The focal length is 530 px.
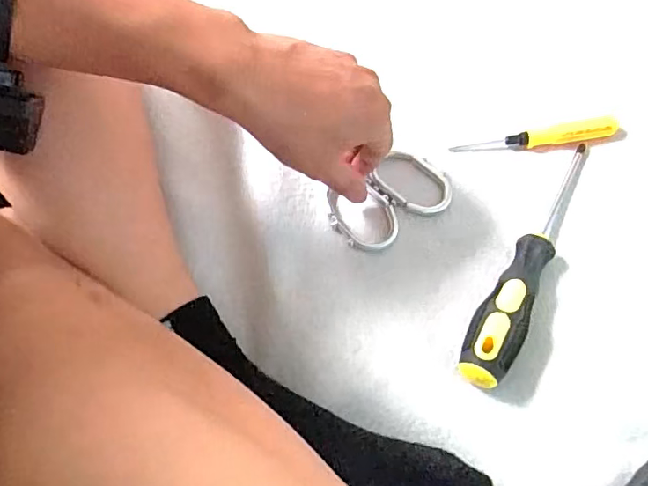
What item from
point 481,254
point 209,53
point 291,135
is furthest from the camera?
point 481,254

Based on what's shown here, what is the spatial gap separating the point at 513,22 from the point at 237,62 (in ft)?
2.242

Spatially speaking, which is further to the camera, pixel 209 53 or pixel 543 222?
pixel 543 222

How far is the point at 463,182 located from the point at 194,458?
0.897 ft

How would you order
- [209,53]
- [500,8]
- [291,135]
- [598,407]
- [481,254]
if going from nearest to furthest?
[209,53] → [291,135] → [598,407] → [481,254] → [500,8]

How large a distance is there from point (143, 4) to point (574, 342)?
31.6 cm

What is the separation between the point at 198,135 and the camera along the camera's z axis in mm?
373

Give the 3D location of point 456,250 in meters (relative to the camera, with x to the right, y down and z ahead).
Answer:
(0.093, 0.005, 0.371)

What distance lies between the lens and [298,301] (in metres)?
0.348

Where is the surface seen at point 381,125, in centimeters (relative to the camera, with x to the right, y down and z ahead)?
(3.5, -7.1, 31.9)

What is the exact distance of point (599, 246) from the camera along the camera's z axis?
37.8cm

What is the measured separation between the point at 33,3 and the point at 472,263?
0.951 feet

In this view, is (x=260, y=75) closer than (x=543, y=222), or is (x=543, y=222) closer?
(x=260, y=75)

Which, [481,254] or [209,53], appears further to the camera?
[481,254]

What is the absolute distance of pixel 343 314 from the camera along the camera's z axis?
0.344 m

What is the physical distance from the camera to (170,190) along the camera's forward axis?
0.379 metres

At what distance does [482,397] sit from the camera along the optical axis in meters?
0.323

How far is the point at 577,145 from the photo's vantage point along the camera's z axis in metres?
0.402

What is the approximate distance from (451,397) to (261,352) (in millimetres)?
120

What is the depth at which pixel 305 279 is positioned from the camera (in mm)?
354

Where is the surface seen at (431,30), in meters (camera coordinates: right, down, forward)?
(0.174, -0.342, 0.855)

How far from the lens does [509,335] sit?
0.310 metres

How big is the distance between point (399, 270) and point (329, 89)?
0.139 meters
